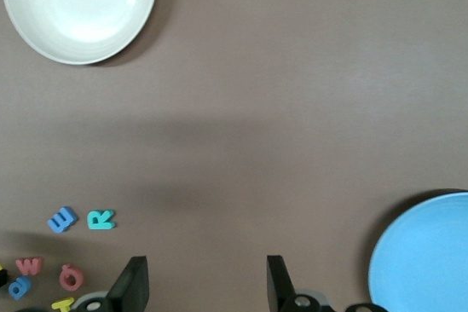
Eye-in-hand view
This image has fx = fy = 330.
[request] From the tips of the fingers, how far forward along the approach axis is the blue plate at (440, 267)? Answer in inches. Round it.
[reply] ~8 inches
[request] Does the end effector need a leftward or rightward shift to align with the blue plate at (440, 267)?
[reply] right
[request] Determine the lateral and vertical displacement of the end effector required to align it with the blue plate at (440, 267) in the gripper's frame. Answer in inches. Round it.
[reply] right by 10 inches, then down by 4 inches
